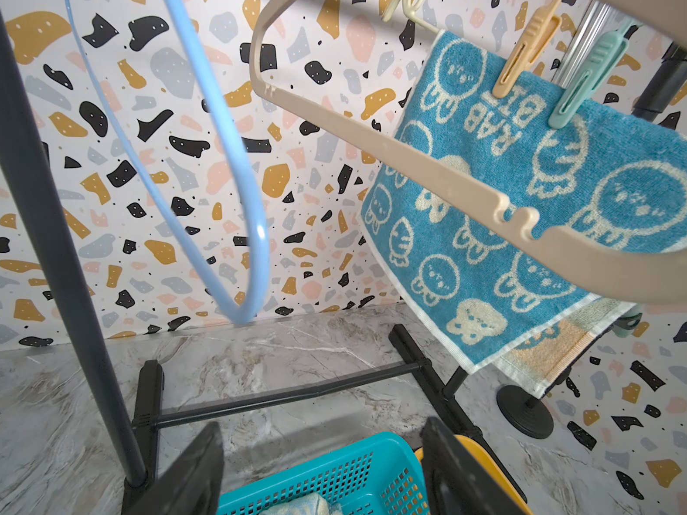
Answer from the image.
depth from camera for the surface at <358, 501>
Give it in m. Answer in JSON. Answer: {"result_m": 0.443}
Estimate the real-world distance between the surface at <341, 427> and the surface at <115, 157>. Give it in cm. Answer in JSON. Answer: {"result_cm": 56.2}
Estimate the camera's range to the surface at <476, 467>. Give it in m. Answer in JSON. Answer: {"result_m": 0.073}
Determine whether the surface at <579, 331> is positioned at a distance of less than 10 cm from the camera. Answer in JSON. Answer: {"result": false}
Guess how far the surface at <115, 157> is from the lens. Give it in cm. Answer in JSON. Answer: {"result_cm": 41.2}
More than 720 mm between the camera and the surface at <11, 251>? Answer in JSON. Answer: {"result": false}
